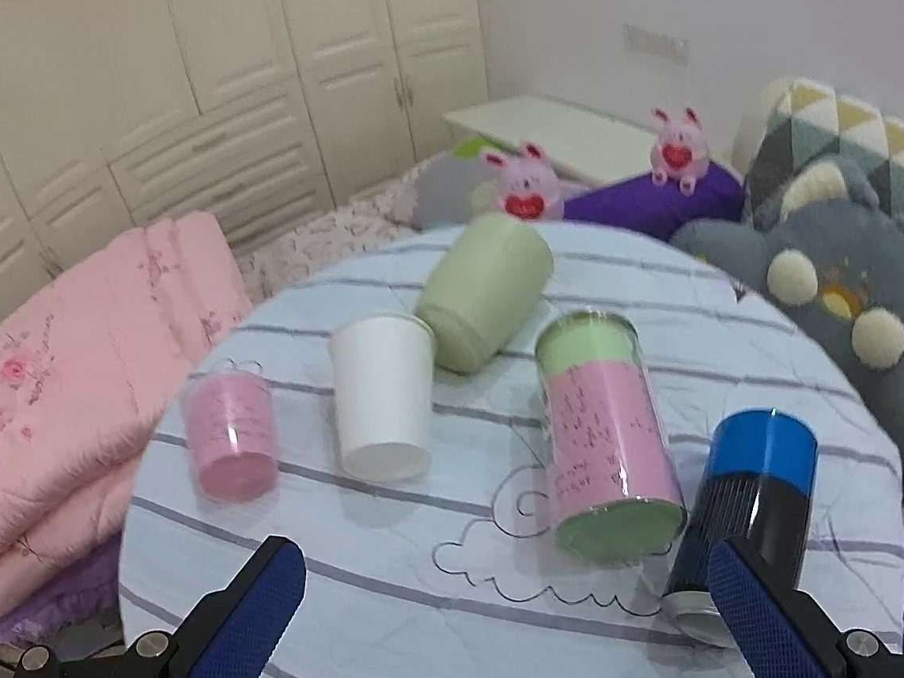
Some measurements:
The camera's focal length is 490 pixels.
<question>If this picture were rotated 90 degrees clockwise, which of the pink cup located at column 230, row 423 or the grey plush toy located at column 871, row 284 would be further left?
A. the pink cup
B. the grey plush toy</question>
<answer>A</answer>
<question>In which direction, rightward or leftward from the camera, would a sideways sweep of the white paper cup located at column 384, row 355 bring it into contact with the pink cup located at column 230, row 423?
A. rightward
B. leftward</question>
<answer>B</answer>
<question>To carry the grey plush toy located at column 871, row 284 over to the pink cup located at column 230, row 423, should the arm head toward the left side of the frame?
A. no
B. yes</question>
<answer>B</answer>
<question>In a top-to-bottom list of what's in the photo, would the grey plush toy located at column 871, row 284 be placed after the pink cup located at column 230, row 423?
A. no
B. yes</question>
<answer>A</answer>
<question>Would a depth camera at this viewpoint give the grey plush toy located at column 871, row 284 a greater depth reading than the pale green cup located at column 485, row 287?
A. no
B. yes</question>
<answer>B</answer>
<question>From the camera's viewpoint, should the white paper cup located at column 384, row 355 be moved right or left to close the sideways gap to the grey plush toy located at column 871, row 284?
A. right
B. left</question>
<answer>A</answer>
